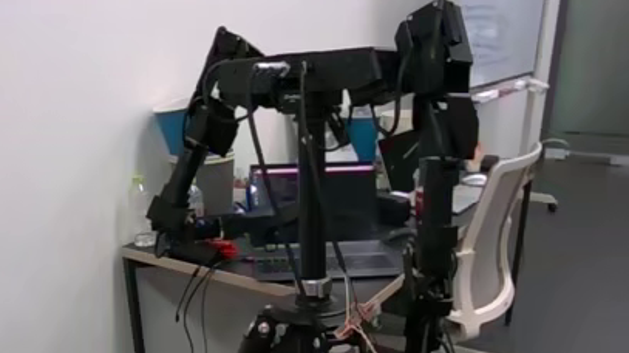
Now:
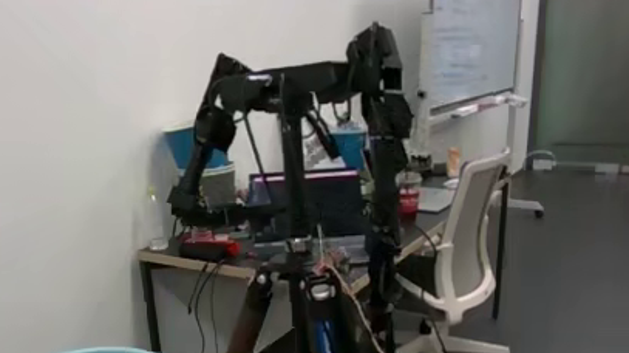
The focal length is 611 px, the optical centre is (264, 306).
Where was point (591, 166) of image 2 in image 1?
[606, 157]
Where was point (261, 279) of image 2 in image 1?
[264, 328]
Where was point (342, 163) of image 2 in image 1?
[354, 154]
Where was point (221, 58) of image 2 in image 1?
[221, 33]
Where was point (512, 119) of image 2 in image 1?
[530, 106]
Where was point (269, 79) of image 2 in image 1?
[286, 68]
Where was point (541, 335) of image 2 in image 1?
[558, 346]
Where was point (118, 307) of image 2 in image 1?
[97, 309]
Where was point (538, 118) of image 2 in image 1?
[553, 105]
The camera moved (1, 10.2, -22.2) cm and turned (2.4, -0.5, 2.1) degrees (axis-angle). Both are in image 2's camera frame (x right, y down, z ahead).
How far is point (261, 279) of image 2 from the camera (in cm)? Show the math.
Match in image 1: (264, 328)
Lens distortion: small
Corrected for the turn = (264, 328) rotated by (-2.4, 0.5, -2.1) degrees = (271, 354)
Disparity in y = 354 - 279 = 75 px
Pixels from centre = 354 - 306 = 48 px
Depth = (focal length × move down - pixels from centre × move ahead) / disparity = (611 × 10.2 - 48 × (-22.2)) / 75 = (6232.2 - (-1065.6)) / 75 = 7297.8 / 75 = 97.3 cm
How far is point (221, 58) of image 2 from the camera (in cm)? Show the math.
Match in image 1: (221, 33)
Lens distortion: small
Corrected for the turn = (221, 33) rotated by (-2.4, 0.5, -2.1) degrees = (218, 65)
Disparity in y = 65 - 58 = 7 px, too small to triangulate
Depth ≈ 100.5 cm
